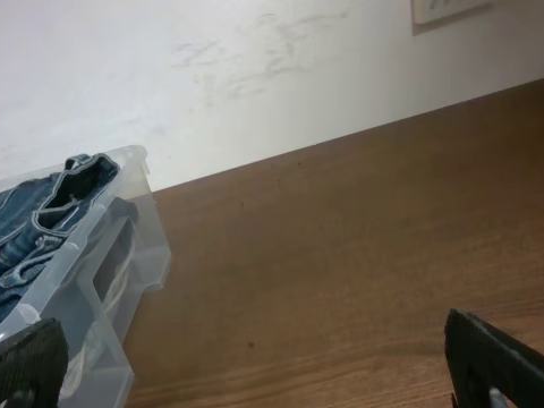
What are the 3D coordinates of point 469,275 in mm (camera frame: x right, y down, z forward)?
(165, 60, 322)

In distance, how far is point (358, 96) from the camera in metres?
0.602

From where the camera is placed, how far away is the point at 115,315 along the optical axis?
0.323 meters

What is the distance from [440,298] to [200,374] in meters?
0.204

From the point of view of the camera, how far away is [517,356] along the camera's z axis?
70 millimetres

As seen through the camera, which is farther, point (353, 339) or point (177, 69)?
point (177, 69)

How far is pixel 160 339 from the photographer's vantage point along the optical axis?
33.1 centimetres

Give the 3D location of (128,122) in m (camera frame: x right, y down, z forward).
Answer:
(-0.227, -0.128, 0.562)

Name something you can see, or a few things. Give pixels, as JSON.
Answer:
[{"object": "wall socket plate", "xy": [448, 13]}]

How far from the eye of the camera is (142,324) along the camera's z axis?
352 millimetres

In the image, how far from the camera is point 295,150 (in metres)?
0.628

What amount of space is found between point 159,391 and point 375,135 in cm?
48.6

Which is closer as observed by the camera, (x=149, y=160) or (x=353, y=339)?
(x=353, y=339)

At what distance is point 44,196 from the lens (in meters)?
0.313

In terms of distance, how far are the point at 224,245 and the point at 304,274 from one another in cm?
11.4

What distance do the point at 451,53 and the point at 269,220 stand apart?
1.320 ft

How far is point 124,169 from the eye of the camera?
341 millimetres

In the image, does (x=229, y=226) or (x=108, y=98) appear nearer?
(x=229, y=226)
